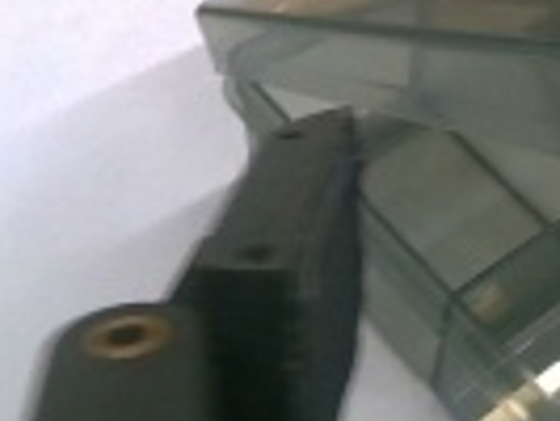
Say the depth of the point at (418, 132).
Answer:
212 mm.
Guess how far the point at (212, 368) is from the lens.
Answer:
82 mm.
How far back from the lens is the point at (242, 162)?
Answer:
212 mm.
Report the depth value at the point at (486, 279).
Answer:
181 mm.
